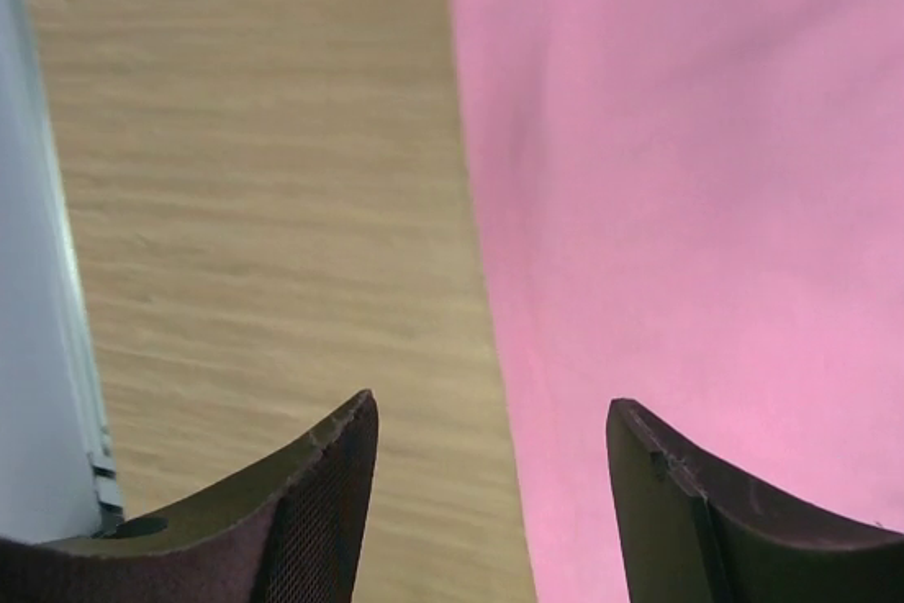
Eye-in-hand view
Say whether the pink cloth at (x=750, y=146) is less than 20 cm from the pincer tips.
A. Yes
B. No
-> A.
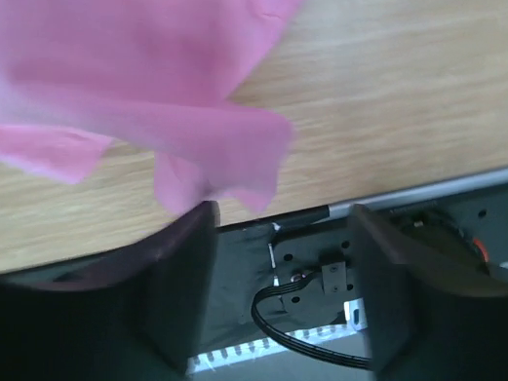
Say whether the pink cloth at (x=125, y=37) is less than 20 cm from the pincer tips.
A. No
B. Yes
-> B.
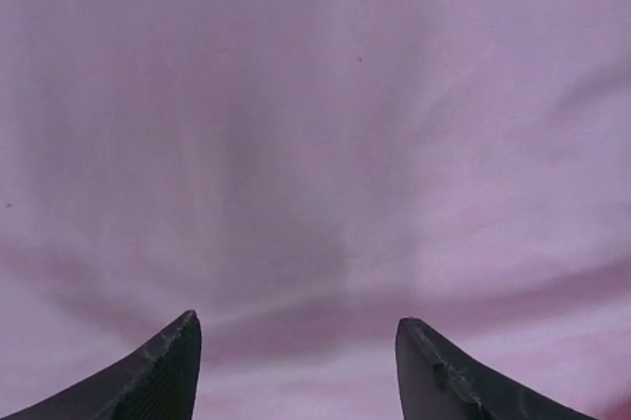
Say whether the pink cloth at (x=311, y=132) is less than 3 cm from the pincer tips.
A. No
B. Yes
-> A.
